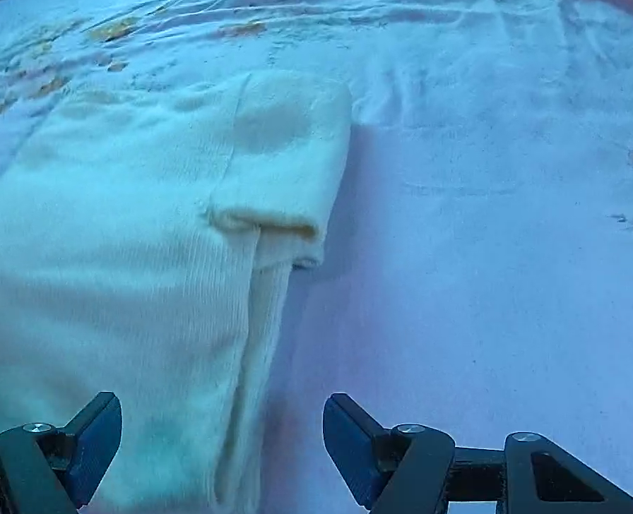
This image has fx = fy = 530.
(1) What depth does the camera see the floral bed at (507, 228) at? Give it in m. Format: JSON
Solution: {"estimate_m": 0.246}
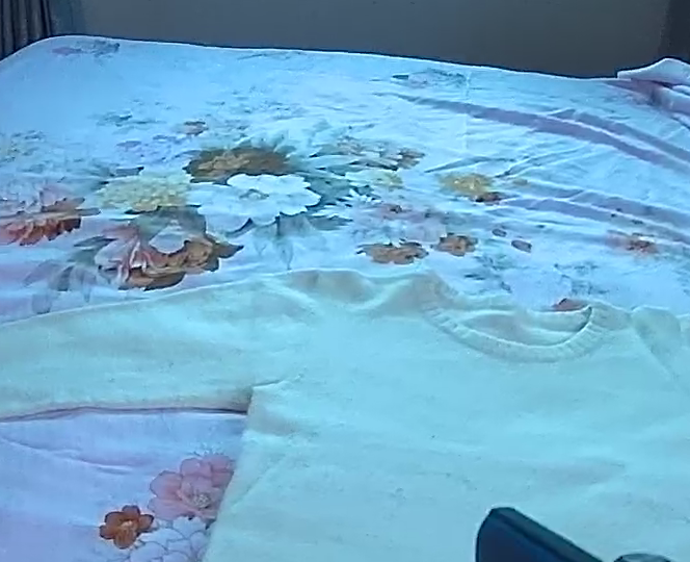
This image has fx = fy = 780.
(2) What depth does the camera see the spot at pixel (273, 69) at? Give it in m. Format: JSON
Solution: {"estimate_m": 1.276}
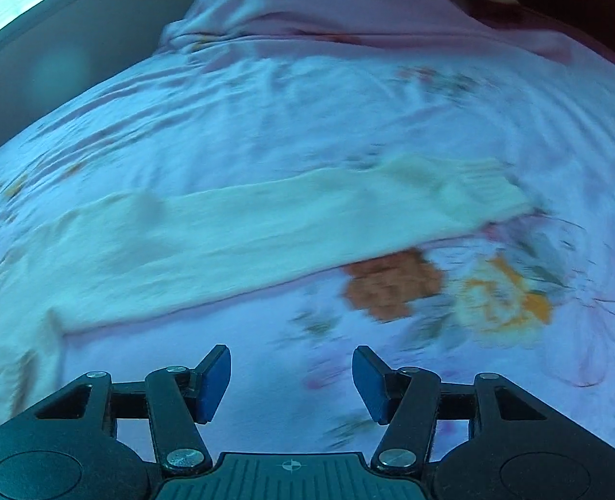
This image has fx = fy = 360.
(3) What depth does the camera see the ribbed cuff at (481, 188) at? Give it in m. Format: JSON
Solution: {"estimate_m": 0.259}
